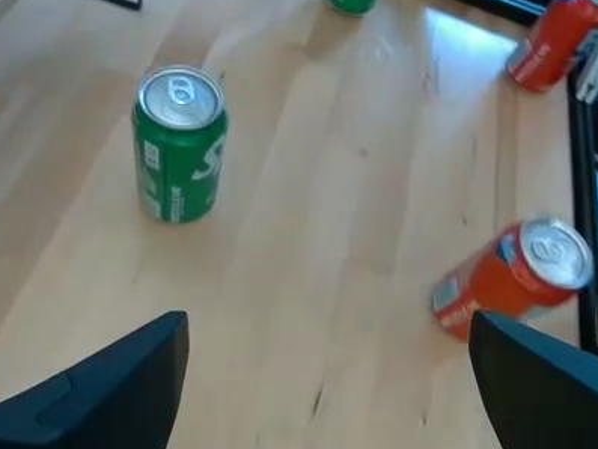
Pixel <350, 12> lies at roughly 0.59 m from the camera.
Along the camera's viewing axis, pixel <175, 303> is 0.38 m out.
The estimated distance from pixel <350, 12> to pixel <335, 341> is 0.40 m.
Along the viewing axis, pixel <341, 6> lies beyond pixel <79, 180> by 0.18 m.
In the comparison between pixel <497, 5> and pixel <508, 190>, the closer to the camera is pixel <508, 190>.
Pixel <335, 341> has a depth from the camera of 0.40 m.
